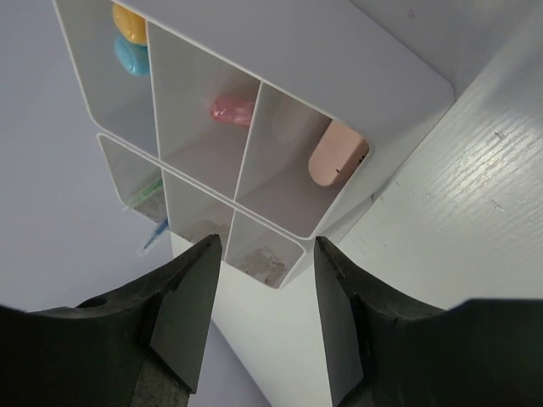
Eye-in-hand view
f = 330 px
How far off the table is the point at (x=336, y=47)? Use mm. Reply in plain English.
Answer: It's 43 millimeters up.
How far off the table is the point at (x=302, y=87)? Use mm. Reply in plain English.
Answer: Its height is 79 millimeters.
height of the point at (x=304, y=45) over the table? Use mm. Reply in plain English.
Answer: Its height is 58 millimeters.
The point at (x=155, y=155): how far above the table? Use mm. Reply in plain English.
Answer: It's 114 millimeters up.
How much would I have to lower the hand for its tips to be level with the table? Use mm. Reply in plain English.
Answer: The drop is 110 millimeters.
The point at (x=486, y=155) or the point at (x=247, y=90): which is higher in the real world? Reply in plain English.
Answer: The point at (x=247, y=90) is higher.
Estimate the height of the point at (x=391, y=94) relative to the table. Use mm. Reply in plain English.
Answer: Its height is 40 millimeters.
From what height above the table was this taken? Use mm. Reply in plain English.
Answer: The camera is at 170 millimeters.
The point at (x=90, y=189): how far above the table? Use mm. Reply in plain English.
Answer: It's 132 millimeters up.
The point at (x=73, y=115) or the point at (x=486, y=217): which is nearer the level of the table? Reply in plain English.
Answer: The point at (x=486, y=217) is lower.
